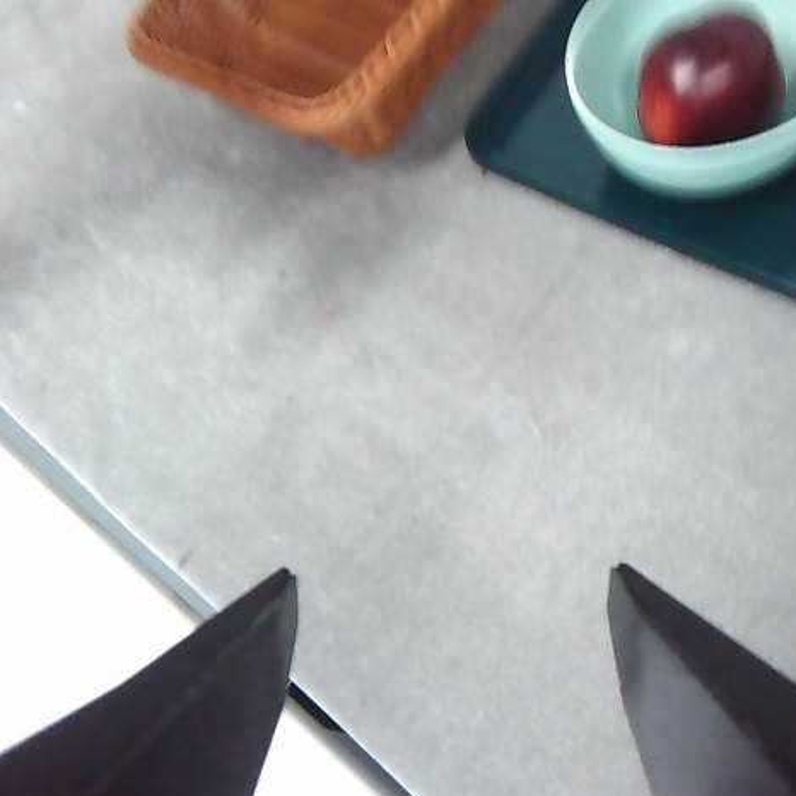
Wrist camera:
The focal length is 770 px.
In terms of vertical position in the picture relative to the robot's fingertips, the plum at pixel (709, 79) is further up.
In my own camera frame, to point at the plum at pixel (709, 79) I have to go up.
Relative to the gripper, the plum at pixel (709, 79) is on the right.
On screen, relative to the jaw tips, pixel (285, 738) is lower.
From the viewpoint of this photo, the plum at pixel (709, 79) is 315 mm away.
